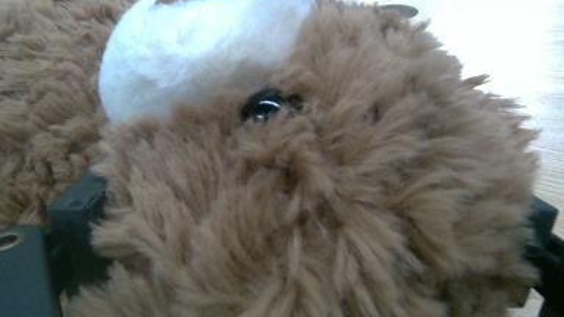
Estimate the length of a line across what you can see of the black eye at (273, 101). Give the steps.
True size: about 1.2 cm
Edge pixels: (241, 114), (292, 95)
Size in pixels = sqrt((292 - 241)^2 + (114 - 95)^2) = 54 px
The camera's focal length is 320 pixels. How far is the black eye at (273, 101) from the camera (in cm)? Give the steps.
Distance = focal length * true size / size in pixels = 320 * 1.2 / 54 = 7.1 cm
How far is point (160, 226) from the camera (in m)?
0.07
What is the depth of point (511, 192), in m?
0.07
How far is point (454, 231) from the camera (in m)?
0.06
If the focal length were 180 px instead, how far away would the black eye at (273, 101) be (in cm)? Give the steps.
Distance = focal length * true size / size in pixels = 180 * 1.2 / 54 = 4.0 cm
